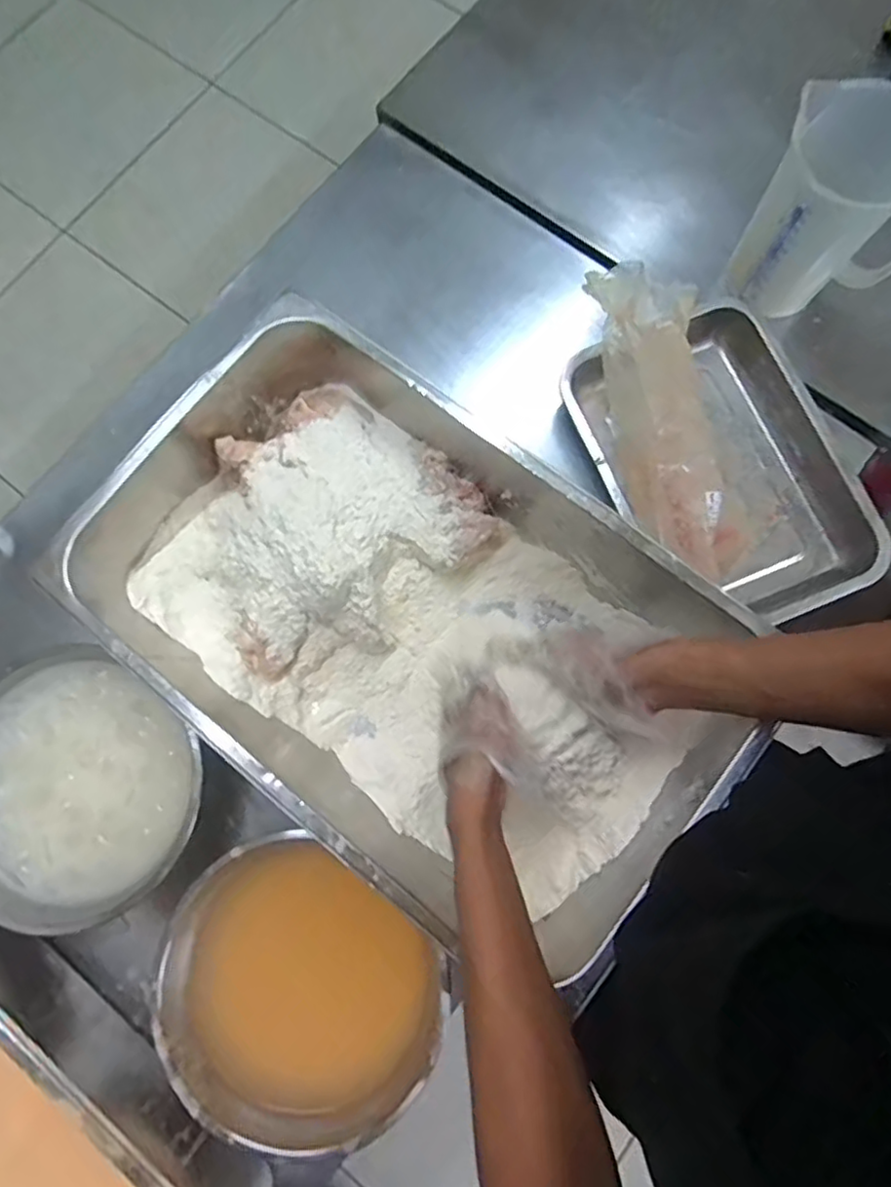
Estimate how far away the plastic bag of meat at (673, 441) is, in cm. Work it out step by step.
Endpoints: (618, 266), (714, 583)
Real span ≈ 30.3 cm
Span in the image = √((714 − 618)² + (583 − 266)²) = 331 px
Focal length ≈ 640 px
Distance from the camera = focal length × real span / span in the image = 640 × 30.3 / 331 = 58.6 cm
